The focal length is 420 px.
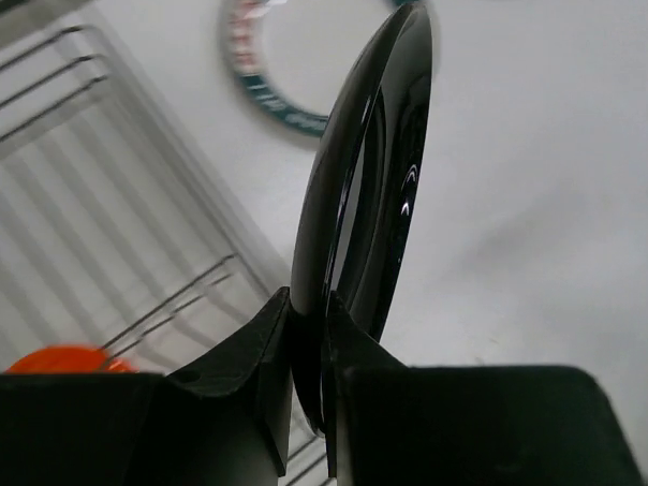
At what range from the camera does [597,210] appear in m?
0.443

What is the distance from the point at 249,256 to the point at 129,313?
11.6 centimetres

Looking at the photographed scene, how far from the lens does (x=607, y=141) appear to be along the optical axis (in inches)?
17.79

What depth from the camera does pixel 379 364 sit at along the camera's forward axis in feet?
0.260

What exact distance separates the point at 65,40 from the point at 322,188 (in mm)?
409

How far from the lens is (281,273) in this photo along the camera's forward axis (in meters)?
0.389

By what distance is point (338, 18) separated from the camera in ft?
1.357

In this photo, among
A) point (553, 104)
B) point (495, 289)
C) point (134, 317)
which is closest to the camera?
point (134, 317)

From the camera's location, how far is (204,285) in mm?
378

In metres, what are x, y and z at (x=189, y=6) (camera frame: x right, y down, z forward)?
(-0.127, -0.223, 0.397)

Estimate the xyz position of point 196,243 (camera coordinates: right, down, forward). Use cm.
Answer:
(-11.5, 0.0, 38.0)

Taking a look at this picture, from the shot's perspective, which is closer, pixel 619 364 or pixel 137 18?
pixel 137 18

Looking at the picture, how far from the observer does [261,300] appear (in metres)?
0.384

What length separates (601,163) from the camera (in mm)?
449

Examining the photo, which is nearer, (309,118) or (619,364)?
(309,118)

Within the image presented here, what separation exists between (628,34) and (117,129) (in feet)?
1.793

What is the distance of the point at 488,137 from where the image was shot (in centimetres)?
43.2

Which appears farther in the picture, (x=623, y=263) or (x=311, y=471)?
(x=623, y=263)

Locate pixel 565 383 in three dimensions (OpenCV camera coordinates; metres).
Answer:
(0.020, 0.012, 0.034)

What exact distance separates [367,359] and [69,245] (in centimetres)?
36.5

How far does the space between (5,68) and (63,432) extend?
459mm

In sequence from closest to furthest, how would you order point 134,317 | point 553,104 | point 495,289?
point 134,317
point 495,289
point 553,104
